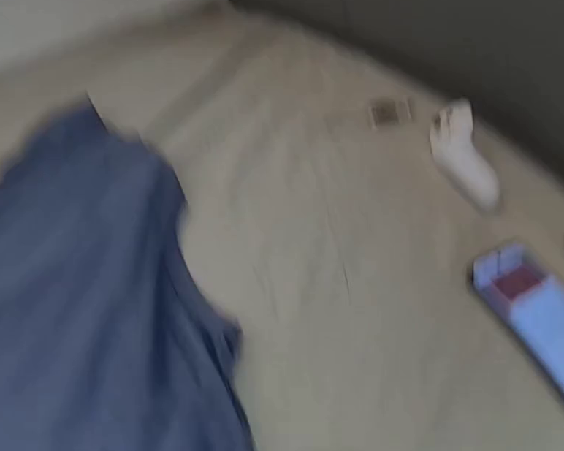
<question>How far does the spot at (x=153, y=161) lie from the point of view of this shot?
[A] 987 mm
[B] 453 mm</question>
<answer>[B]</answer>
<question>Please report the distance between the lens and the spot at (x=251, y=186).
[A] 168 mm
[B] 436 mm
[C] 270 mm</question>
<answer>[B]</answer>
<question>Estimate the distance between the camera and the spot at (x=372, y=316).
[A] 101 mm
[B] 213 mm
[C] 311 mm
[D] 147 mm</question>
<answer>[C]</answer>
<question>Between the spot at (x=293, y=377) and the spot at (x=24, y=69), how much farther out is the latter?
[A] 688 mm
[B] 982 mm</question>
<answer>[A]</answer>
<question>How far would I have to move to get from the spot at (x=153, y=161) to the spot at (x=24, y=69) in a straight line?
[A] 582 mm
[B] 836 mm</question>
<answer>[B]</answer>
<question>From the camera, how far is the spot at (x=55, y=58)?
[A] 609 mm
[B] 982 mm</question>
<answer>[B]</answer>
<question>If I'm looking through this camera, how far away is the spot at (x=391, y=308)?
[A] 168 mm
[B] 89 mm
[C] 48 mm
[D] 315 mm</question>
<answer>[D]</answer>
